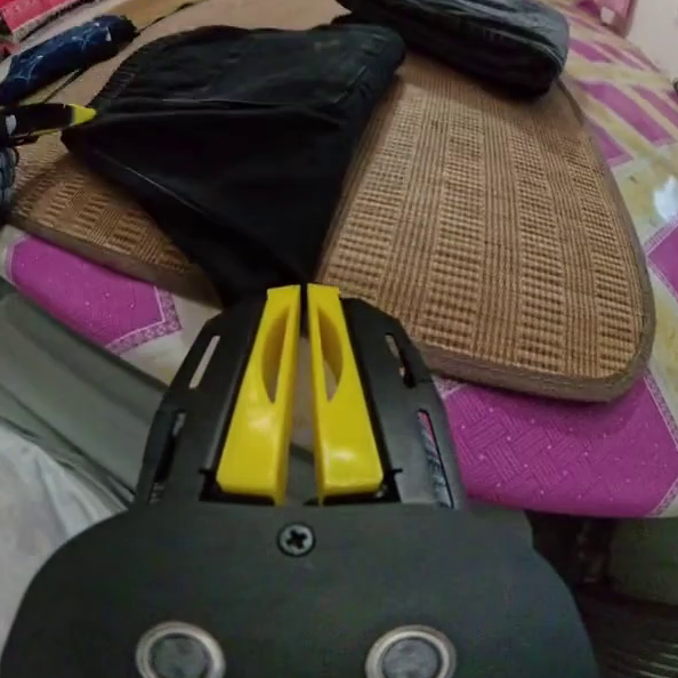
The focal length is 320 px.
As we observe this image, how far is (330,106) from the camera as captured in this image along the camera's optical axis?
235 millimetres

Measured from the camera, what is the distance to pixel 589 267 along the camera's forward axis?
22.5 cm

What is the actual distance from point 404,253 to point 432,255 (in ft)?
0.067

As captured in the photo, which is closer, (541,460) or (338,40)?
(541,460)

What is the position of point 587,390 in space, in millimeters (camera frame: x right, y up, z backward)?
(178, -43, -197)

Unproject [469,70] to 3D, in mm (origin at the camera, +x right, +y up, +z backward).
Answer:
(192, 355, -327)

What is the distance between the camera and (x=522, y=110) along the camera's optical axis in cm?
30.5

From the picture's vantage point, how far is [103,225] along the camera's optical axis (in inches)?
9.49

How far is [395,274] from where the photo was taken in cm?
22.1

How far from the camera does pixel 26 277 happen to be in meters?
0.233

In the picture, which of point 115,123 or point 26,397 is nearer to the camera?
point 115,123

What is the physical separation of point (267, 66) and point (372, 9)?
0.256 m

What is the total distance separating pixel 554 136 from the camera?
0.288 meters

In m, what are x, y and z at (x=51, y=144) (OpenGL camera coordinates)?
(-0.419, 0.270, -0.295)

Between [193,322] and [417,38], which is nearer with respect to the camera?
[193,322]

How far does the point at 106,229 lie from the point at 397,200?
26.4 cm

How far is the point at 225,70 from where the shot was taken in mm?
276

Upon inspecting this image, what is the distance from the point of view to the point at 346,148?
242 mm

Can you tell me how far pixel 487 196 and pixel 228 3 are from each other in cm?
94.7

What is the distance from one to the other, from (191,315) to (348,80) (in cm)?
26.0

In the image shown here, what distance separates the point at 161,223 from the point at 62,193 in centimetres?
18.2
